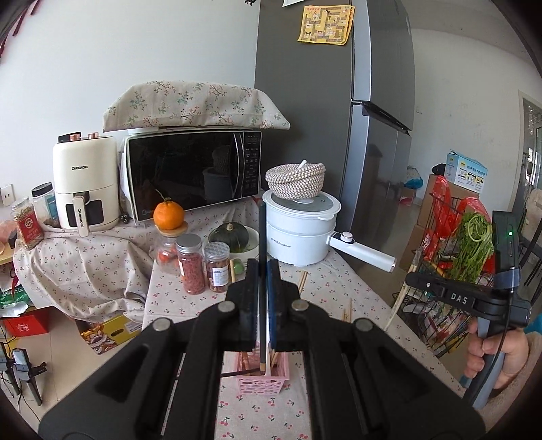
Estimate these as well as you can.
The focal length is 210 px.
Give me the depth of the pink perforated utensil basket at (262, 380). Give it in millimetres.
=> 220 millimetres
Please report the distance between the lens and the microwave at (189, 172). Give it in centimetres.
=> 58.4 centimetres
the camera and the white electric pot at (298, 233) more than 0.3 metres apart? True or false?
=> True
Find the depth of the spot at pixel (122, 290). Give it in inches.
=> 21.3 inches
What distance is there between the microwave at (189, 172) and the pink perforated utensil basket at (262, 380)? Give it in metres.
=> 0.550 metres
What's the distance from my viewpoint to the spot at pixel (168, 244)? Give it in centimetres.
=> 49.0 centimetres
